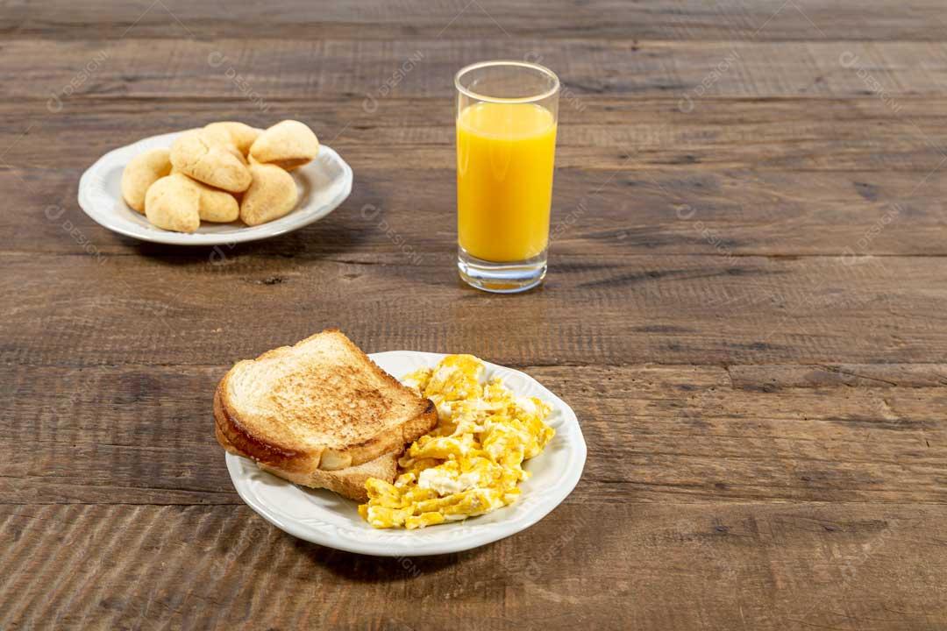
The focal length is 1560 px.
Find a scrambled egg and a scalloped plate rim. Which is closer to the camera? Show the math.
Scrambled egg: at (460, 450), depth ≈ 81.6 cm
Scalloped plate rim: at (205, 237), depth ≈ 104.8 cm
Compare the depths: 81.6 < 104.8
Answer: scrambled egg
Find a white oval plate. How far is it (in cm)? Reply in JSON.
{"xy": [439, 538], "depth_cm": 77.3}
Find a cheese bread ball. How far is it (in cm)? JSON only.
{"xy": [210, 161], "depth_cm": 106.7}
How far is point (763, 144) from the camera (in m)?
1.25
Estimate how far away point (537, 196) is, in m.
1.02
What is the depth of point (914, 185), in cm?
118.1
